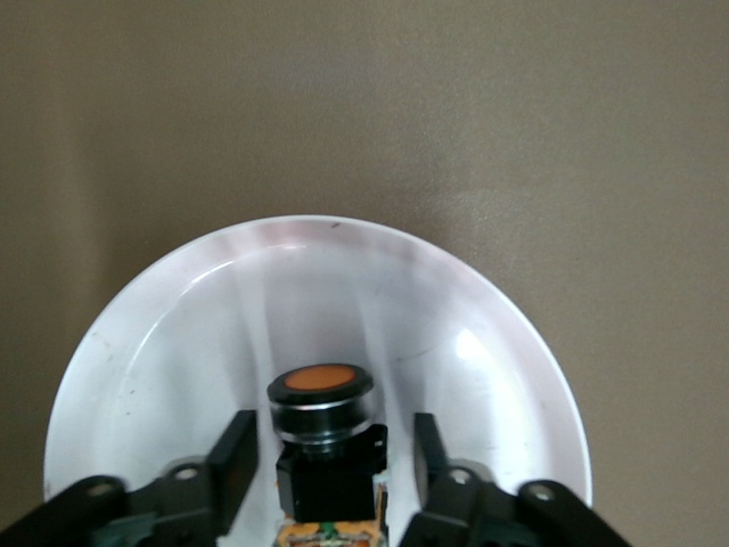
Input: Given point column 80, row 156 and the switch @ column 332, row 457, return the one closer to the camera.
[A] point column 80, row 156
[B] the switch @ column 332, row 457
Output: B
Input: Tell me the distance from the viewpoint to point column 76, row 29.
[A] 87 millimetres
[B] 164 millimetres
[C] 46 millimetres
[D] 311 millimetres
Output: B
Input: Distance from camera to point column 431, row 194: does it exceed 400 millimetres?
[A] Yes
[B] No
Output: B
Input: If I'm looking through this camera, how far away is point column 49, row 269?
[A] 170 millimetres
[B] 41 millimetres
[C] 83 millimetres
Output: A
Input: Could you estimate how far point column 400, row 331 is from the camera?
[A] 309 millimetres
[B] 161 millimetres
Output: B
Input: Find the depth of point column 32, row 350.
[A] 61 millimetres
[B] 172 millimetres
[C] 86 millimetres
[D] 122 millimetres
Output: B
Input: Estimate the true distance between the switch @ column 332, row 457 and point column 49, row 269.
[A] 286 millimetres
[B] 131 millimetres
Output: B
